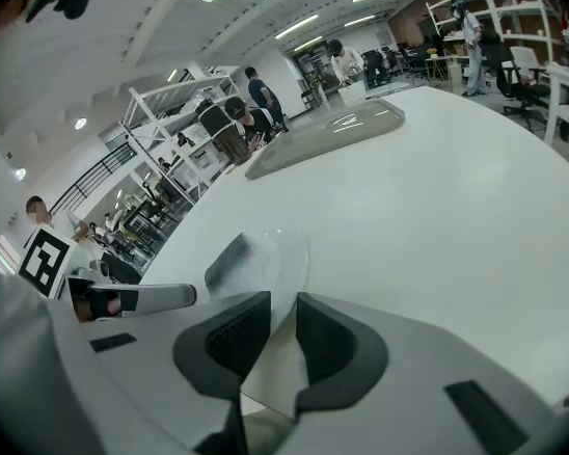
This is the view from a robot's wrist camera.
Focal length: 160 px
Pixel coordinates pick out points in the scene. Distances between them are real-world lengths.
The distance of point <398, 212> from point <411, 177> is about 0.051 m.
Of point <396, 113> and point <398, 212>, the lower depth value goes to point <398, 212>.
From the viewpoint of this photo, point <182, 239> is 0.360 m away.
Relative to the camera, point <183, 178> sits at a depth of 1.866 m.
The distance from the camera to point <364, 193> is 0.149 m.
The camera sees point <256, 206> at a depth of 0.254 m.
